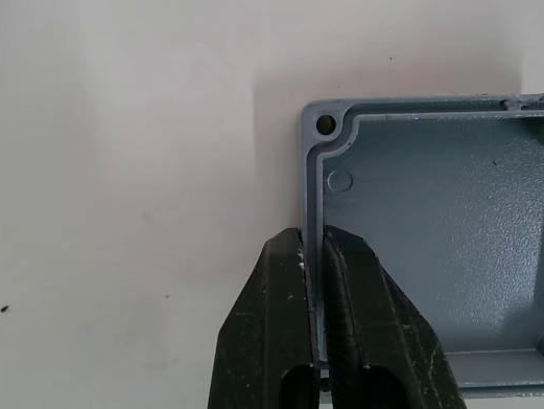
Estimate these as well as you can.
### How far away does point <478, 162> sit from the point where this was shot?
about 9.7 centimeters

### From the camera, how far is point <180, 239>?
about 10.9 centimeters

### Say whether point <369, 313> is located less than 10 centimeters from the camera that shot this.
yep

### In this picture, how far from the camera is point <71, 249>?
about 10.7 centimeters

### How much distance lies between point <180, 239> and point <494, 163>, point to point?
about 8.0 centimeters

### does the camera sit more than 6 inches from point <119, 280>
nope

